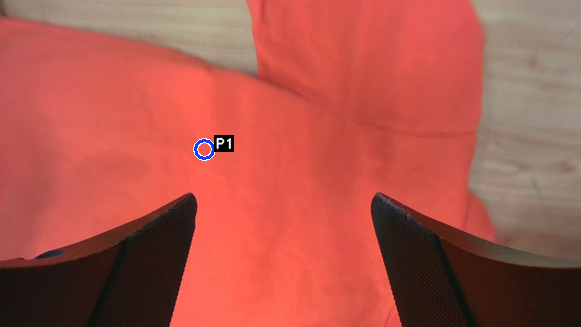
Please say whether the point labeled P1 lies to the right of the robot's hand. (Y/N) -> N
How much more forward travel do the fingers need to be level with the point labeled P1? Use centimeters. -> 10.8 centimetres
